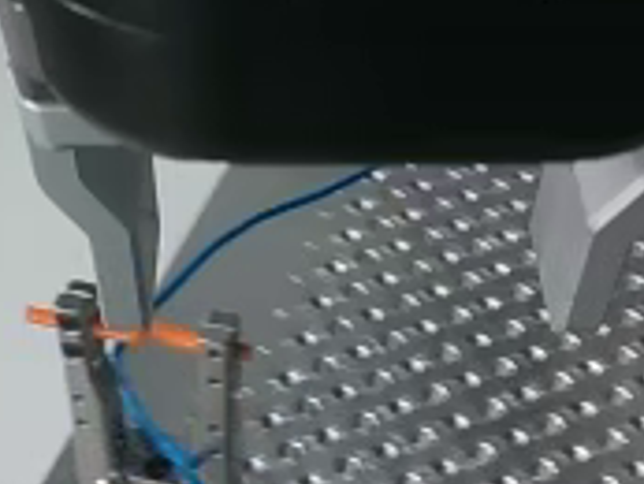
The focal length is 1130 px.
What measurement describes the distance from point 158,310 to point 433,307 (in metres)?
0.103

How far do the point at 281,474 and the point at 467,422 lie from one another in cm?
6.7

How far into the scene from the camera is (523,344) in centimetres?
41.4

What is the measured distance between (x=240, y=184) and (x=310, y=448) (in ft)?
0.460

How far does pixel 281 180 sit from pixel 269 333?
0.089 meters

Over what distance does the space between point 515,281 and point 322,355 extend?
0.085 meters

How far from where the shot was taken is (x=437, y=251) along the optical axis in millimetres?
449

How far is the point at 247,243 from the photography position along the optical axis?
44.8cm

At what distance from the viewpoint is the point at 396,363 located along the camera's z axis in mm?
404

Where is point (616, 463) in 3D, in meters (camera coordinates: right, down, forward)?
(0.097, 0.073, 0.377)

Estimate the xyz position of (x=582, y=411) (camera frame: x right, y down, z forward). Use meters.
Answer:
(0.090, 0.059, 0.397)

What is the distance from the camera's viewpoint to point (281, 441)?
376mm

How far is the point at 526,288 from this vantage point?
0.439m

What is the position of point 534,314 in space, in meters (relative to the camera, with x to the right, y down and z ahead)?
(0.079, 0.027, 0.428)

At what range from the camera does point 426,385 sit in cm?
39.8

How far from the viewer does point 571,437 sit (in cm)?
38.4

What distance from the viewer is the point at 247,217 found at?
1.501ft

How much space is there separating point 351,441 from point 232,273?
0.295ft
